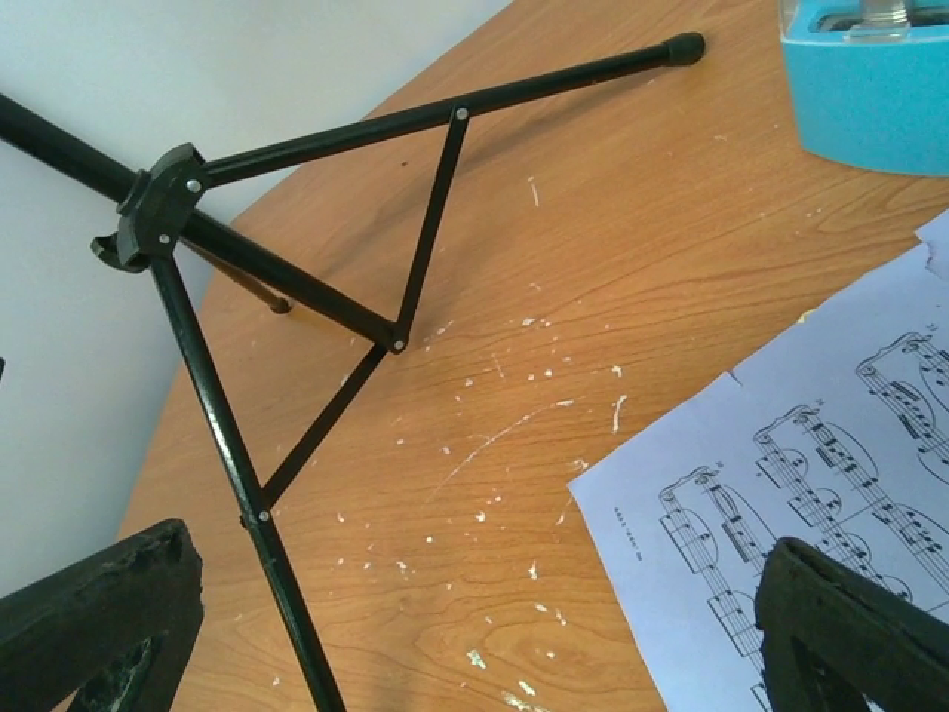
Which direction, left or right, aligns the end effector with the white page at [786, 448]?
right

if the hand moves 200 millimetres straight ahead, does it still fall short of the white page at [786, 448]
(yes/no)
no

